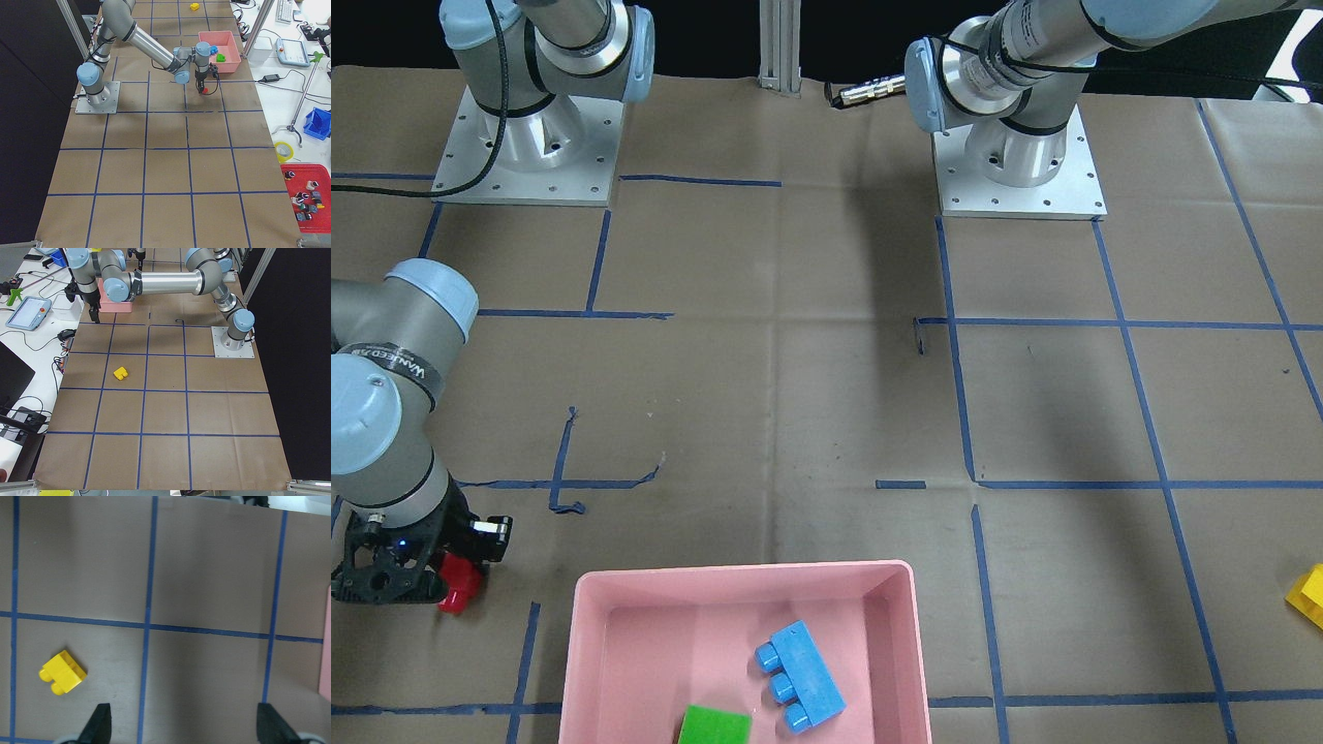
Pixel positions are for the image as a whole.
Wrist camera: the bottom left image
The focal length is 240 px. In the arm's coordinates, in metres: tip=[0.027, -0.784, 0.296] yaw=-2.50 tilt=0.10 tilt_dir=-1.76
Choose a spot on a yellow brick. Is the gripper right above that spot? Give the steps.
Yellow brick: at (61, 673)
Going straight down, the gripper lands at: (163, 644)
Gap right in the image ~ -0.179 m
Gap up in the image ~ -0.041 m
Image right, in the arm's axes = (cos(yaw), sin(yaw)) = (cos(-2.50), sin(-2.50)) = (-0.801, -0.598)
Image up, in the arm's axes = (-sin(yaw), cos(yaw)) = (0.598, -0.801)
Move = gap right * image right + gap up * image up = -0.179 * (-0.801, -0.598) + (-0.041) * (0.598, -0.801) = (0.119, 0.140) m
New position = tip + move = (0.027, -0.784) + (0.119, 0.140) = (0.146, -0.644) m
Length of the move = sqrt(0.119**2 + 0.140**2) = 0.184 m
Lined up (within 0.02 m)? 0.184 >= 0.02, so no
